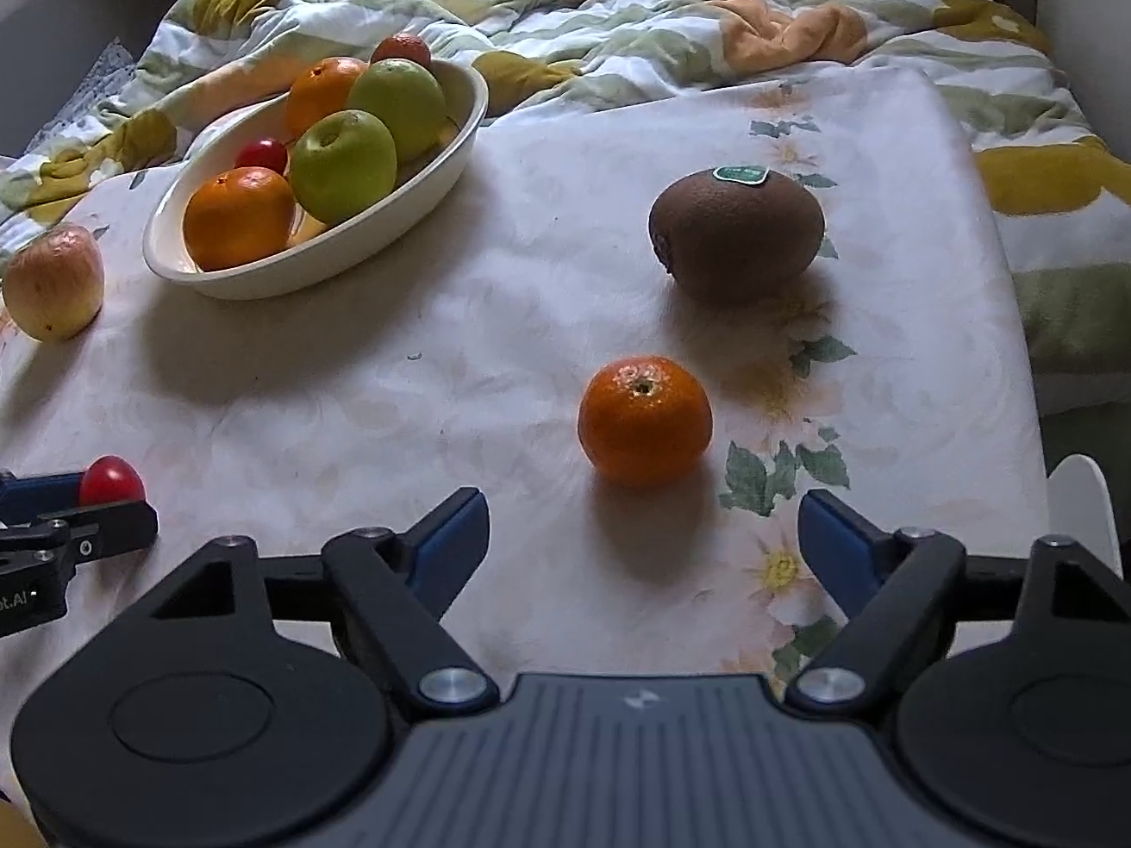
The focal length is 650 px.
What's the depth of the small orange in this frame (centimeters)?
=> roughly 16.8 cm
Let's figure out how wide the small orange is. Use centimeters.
=> roughly 3.7 cm
